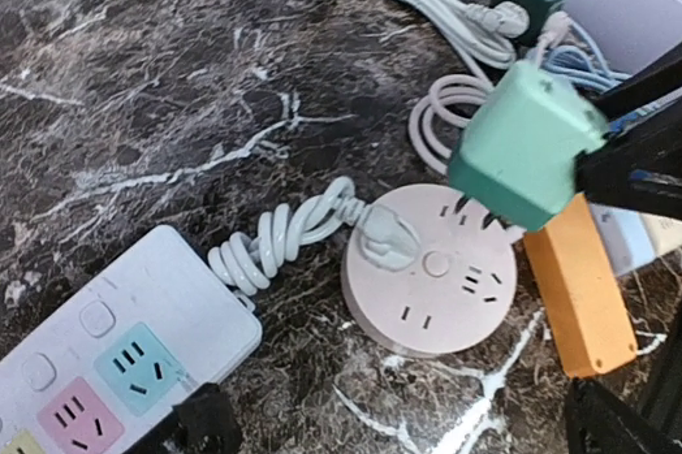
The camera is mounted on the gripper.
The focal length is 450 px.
Prompt: The socket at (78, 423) sits toward which compass direction, east or west, if this photo was taken with the camera level and looking north? Format: JSON
Response: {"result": "west"}

Prompt: To widen the gap between the green plug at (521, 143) and the socket by nudging only the socket, which side of the socket do you touch, right or left, in the camera's view? Format: JSON
Response: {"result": "right"}

